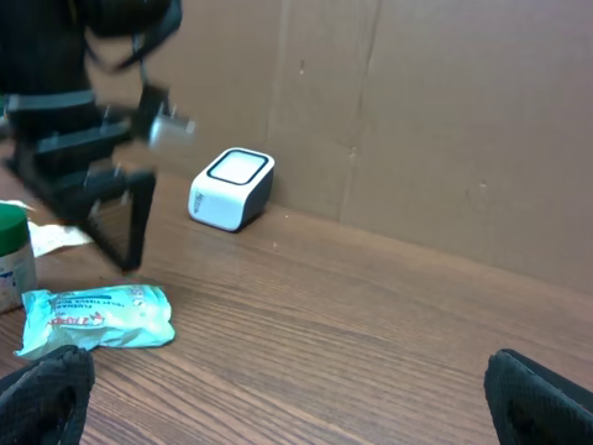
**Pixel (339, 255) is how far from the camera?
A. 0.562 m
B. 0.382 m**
A

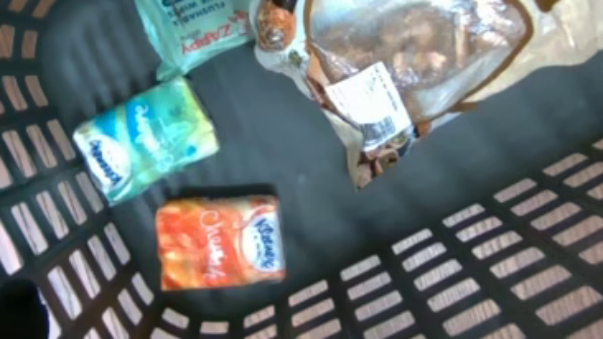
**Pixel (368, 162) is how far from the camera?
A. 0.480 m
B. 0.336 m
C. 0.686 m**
B

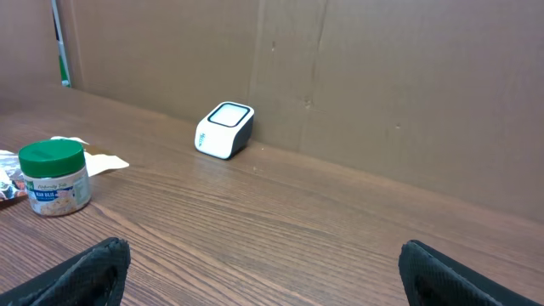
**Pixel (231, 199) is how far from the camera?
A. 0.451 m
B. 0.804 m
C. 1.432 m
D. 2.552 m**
A

